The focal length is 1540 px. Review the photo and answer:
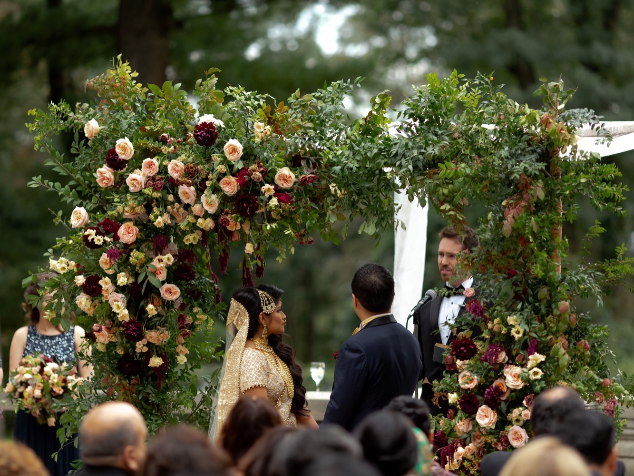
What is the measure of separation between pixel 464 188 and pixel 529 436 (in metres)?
1.41

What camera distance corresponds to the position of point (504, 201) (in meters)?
8.42

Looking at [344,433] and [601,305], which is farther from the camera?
[601,305]

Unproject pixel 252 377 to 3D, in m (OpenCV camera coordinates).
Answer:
(-0.38, 0.81, 8.96)

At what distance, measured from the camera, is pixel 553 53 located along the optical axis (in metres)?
24.2

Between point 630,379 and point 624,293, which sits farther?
point 624,293

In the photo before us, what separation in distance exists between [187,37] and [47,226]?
3.91 meters

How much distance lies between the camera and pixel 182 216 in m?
9.12

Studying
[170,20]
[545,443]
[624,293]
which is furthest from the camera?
[624,293]

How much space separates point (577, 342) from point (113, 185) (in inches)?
117

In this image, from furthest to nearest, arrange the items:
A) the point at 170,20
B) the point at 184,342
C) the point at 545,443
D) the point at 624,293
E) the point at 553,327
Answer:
the point at 624,293 > the point at 170,20 > the point at 184,342 > the point at 553,327 > the point at 545,443

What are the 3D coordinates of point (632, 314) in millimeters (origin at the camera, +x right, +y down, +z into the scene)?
(6514, 1587, 31829)

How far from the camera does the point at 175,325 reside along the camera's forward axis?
30.8ft

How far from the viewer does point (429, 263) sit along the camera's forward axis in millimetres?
25092

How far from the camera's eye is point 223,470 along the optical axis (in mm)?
4689

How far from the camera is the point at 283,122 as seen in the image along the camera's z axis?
360 inches

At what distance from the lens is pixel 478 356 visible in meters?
8.56

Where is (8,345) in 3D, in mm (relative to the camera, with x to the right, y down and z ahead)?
(-5621, 1953, 27976)

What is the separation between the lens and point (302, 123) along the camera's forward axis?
9.05 metres

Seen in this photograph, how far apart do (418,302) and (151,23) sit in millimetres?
10779

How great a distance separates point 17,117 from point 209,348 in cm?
1861

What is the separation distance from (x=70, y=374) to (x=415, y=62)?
16838 mm

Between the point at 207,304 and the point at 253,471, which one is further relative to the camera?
the point at 207,304
